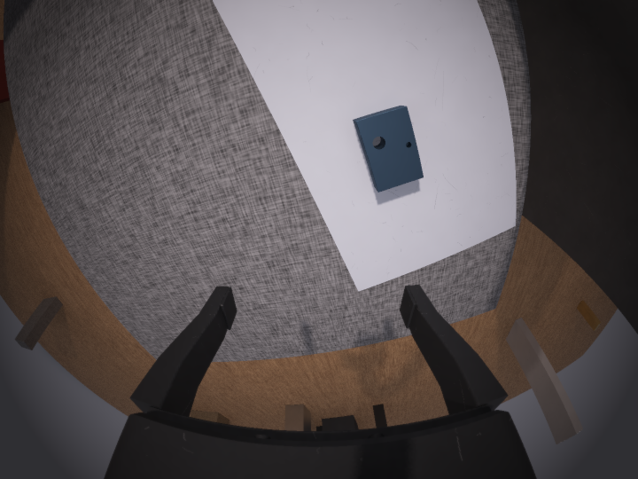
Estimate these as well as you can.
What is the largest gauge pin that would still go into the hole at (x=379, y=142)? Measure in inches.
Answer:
About 0.5 inches.
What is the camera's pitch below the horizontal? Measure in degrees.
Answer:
About 58 degrees.
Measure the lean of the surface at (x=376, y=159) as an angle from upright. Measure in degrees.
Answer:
About 90 degrees.
